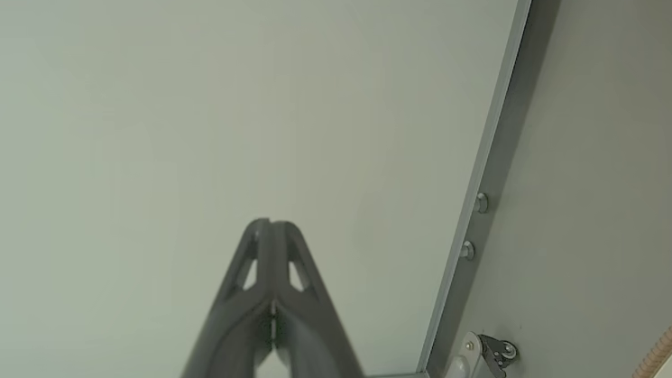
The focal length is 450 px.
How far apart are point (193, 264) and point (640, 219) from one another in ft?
2.026

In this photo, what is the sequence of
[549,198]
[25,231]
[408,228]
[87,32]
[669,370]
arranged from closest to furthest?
[669,370] < [87,32] < [25,231] < [549,198] < [408,228]

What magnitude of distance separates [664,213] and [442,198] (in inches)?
11.75

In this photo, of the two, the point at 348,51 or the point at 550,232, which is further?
the point at 550,232

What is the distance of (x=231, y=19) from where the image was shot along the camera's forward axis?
0.571 meters

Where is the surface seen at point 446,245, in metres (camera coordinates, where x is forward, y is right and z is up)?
(0.832, 0.192, -0.102)

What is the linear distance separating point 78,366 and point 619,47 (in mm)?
985

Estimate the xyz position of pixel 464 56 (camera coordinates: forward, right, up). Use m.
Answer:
(0.673, 0.181, 0.189)

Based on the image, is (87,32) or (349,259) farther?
(349,259)

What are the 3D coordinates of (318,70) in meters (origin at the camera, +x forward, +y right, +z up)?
(0.630, -0.025, 0.166)

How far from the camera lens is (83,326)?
718 millimetres

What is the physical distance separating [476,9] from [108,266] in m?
0.676

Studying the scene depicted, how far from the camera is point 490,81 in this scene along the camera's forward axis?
2.299 feet

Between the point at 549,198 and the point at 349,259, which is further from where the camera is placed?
the point at 349,259

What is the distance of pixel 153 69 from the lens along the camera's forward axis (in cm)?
56.9

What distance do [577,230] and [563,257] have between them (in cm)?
4.9

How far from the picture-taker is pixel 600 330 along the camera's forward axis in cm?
63.0

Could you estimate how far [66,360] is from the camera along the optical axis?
746mm

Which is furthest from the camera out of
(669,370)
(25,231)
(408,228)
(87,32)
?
(408,228)

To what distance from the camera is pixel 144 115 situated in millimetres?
592

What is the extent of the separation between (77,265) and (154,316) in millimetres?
167

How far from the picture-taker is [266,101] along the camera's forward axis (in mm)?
632

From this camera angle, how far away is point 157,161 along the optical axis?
626 mm
